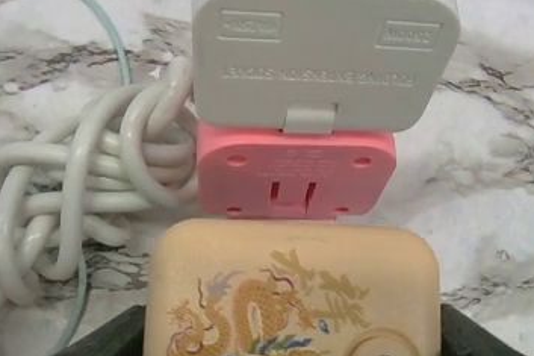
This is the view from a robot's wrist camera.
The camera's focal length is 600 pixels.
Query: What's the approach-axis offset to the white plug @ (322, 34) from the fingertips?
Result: 5 cm.
